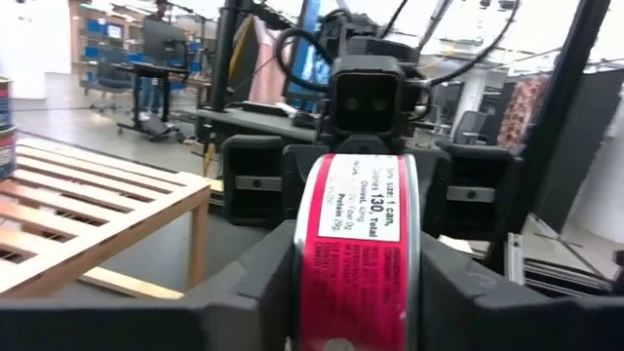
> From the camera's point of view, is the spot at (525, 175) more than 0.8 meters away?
No.
